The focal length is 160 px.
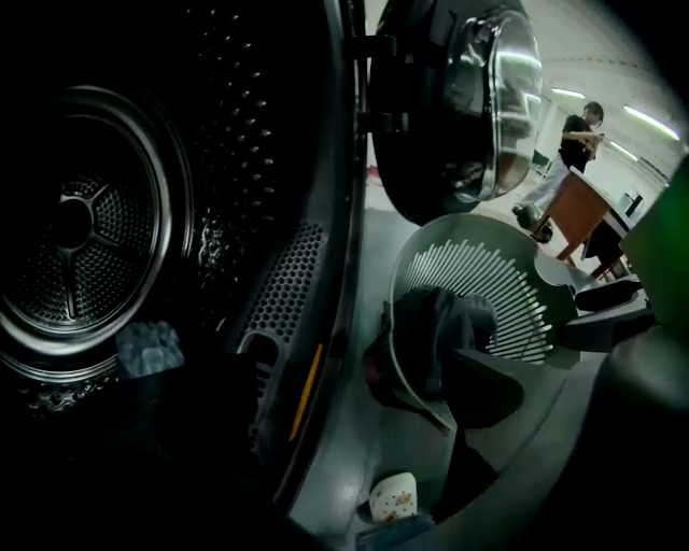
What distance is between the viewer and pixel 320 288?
15.9 cm

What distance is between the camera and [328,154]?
119 mm

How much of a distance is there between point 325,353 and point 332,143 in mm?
202

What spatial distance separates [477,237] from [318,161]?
0.314m

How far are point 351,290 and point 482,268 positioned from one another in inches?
12.82

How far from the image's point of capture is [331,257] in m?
0.168

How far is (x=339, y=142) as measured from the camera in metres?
0.116

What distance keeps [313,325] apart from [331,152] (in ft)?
0.520

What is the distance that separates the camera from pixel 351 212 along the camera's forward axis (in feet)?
0.603

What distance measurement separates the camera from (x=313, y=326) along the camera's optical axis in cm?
15.2

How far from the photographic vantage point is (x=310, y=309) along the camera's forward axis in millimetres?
150

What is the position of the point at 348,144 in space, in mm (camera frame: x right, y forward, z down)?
(0, 122, -116)

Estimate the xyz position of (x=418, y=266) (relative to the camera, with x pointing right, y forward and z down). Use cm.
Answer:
(13.1, 29.3, -1.6)

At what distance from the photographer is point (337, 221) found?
6.47 inches

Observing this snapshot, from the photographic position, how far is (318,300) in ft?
0.516

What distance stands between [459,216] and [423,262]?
0.342 ft

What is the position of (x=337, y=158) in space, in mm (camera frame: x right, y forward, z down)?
(-10, 126, -103)
